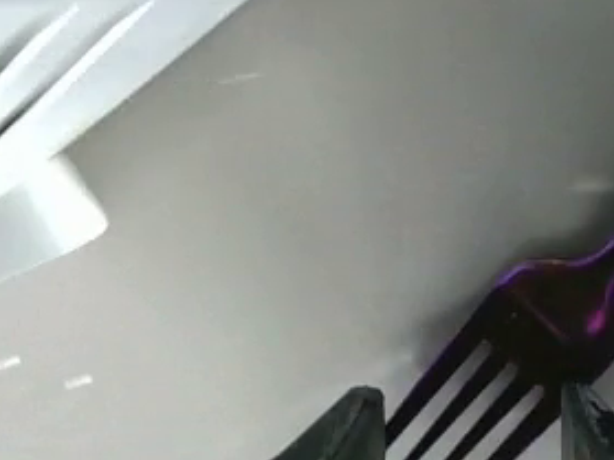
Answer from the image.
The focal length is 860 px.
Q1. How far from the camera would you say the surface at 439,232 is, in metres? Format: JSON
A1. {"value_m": 0.146}

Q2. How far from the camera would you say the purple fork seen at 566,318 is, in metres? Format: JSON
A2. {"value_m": 0.137}

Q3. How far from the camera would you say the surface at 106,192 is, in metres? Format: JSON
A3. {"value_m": 0.183}

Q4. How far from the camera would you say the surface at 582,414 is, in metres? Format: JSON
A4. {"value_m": 0.119}

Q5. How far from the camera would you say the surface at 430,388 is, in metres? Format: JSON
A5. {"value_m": 0.157}

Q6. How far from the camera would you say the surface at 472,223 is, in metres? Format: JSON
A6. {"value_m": 0.142}

